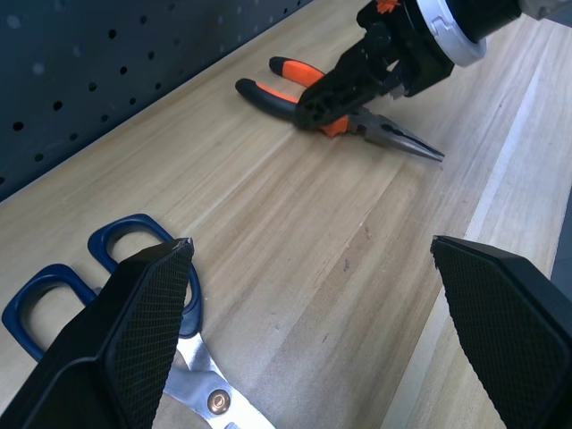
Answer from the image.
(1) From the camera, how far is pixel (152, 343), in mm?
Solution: Looks like 73 millimeters.
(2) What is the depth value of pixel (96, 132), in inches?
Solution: Roughly 9.2 inches from the viewpoint.
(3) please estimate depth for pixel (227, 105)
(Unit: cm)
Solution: Depth: 26.5 centimeters.
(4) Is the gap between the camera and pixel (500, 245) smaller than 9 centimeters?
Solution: no
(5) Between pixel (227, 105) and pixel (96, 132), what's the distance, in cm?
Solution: They're about 9.3 centimeters apart.
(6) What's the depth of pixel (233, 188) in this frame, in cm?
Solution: 22.4 centimeters.
